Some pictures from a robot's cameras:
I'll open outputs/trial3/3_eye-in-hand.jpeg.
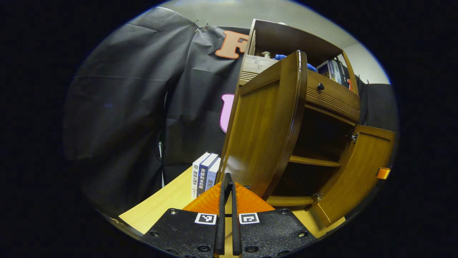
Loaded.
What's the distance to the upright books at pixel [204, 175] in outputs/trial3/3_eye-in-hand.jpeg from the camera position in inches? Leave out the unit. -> 16
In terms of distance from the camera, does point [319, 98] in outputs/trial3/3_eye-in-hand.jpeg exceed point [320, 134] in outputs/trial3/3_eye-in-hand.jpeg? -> no
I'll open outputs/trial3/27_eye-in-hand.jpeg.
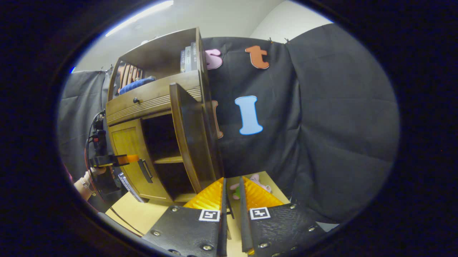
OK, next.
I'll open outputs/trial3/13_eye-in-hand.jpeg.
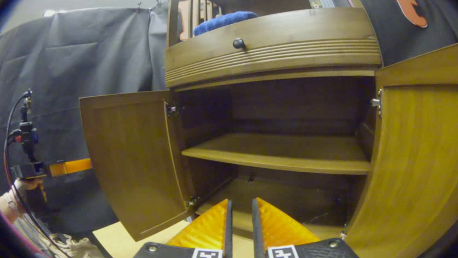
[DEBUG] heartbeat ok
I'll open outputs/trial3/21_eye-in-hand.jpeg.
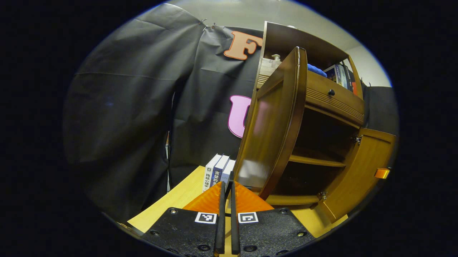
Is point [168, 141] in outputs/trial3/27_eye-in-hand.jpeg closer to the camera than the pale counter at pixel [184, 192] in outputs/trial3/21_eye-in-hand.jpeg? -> no
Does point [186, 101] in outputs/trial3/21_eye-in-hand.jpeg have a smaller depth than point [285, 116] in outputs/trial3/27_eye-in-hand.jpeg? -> yes
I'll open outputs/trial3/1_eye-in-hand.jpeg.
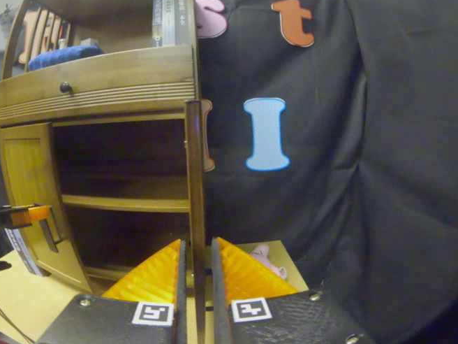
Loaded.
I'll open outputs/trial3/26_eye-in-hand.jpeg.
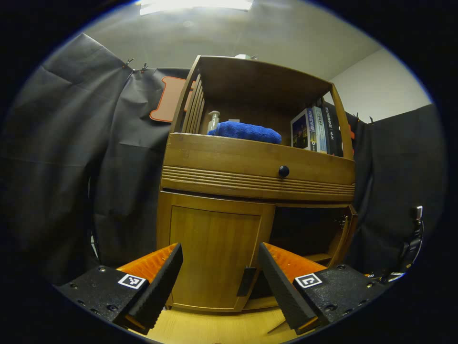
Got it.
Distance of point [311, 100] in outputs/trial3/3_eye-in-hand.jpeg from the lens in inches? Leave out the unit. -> 11
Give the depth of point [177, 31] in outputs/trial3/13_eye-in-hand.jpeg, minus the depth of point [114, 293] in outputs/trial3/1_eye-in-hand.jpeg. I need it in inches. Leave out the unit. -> 14
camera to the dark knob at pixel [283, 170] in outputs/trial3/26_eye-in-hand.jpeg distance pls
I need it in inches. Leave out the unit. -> 12
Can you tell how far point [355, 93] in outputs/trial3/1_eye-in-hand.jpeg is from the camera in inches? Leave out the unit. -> 30
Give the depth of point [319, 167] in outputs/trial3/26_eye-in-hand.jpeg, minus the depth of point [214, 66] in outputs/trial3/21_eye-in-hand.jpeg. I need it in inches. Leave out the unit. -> -11
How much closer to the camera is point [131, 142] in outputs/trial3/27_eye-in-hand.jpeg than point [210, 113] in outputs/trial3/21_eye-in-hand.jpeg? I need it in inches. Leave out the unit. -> 13
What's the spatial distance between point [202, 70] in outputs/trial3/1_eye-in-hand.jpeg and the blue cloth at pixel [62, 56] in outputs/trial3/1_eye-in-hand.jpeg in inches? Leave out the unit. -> 20
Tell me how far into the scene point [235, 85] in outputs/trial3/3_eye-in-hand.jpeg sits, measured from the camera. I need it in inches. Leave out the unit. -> 27
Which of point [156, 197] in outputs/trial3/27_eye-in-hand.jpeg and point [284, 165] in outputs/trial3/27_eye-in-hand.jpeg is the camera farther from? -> point [284, 165] in outputs/trial3/27_eye-in-hand.jpeg
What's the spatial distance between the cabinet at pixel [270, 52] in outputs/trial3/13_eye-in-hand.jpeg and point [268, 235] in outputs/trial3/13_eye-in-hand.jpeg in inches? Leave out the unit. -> 12
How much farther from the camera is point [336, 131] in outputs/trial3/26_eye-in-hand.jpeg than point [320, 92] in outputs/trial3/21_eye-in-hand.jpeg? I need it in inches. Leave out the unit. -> 6
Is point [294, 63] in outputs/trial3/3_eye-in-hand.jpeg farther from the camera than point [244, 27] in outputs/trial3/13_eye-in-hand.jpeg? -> no
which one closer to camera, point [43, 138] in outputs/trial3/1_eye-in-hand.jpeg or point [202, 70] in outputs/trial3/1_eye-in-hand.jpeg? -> point [43, 138] in outputs/trial3/1_eye-in-hand.jpeg
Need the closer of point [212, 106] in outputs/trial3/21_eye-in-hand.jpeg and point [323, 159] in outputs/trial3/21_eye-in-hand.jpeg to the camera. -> point [323, 159] in outputs/trial3/21_eye-in-hand.jpeg
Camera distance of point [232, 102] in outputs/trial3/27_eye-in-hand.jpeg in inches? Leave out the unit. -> 30
